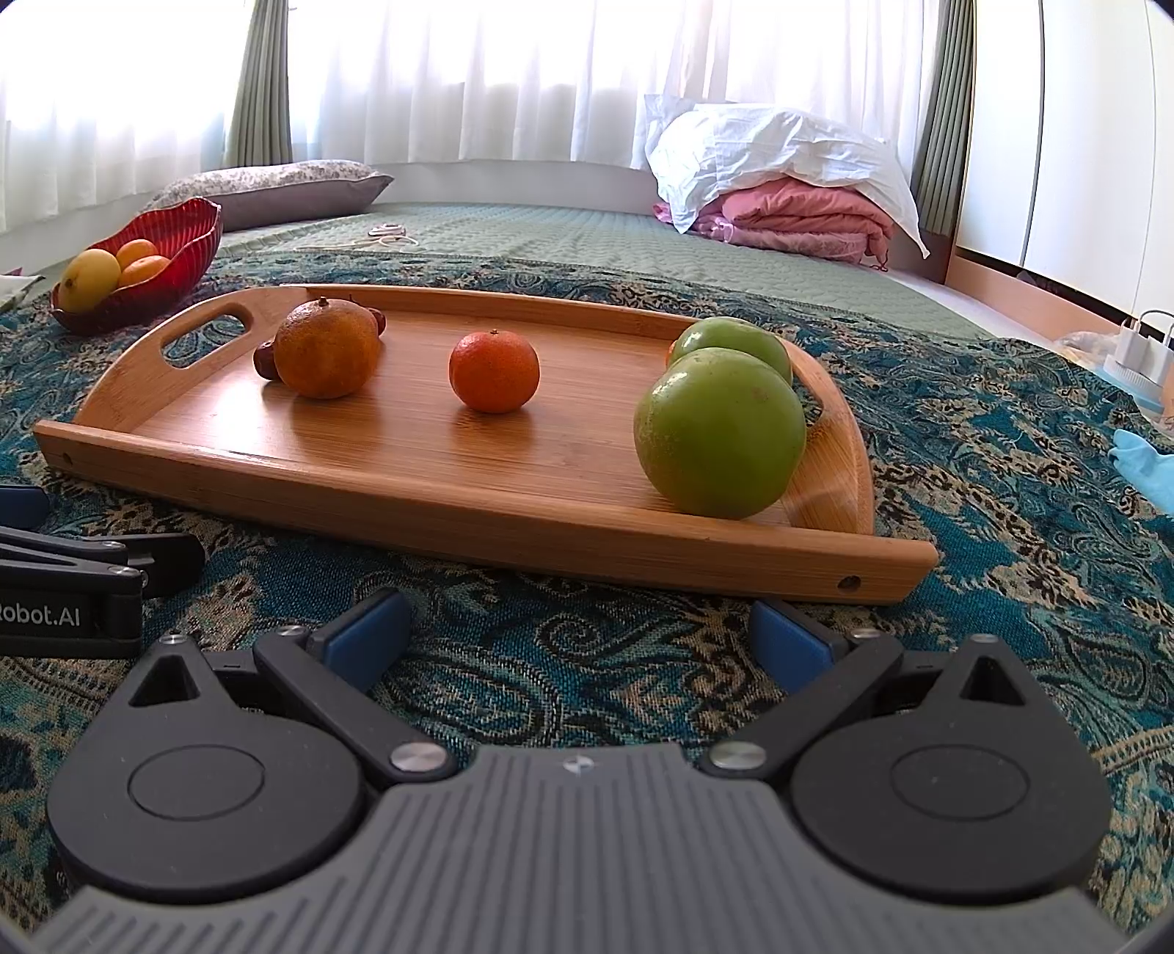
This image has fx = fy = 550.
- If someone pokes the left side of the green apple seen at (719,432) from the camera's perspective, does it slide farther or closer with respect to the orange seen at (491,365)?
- farther
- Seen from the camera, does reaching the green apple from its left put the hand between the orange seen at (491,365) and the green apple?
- yes
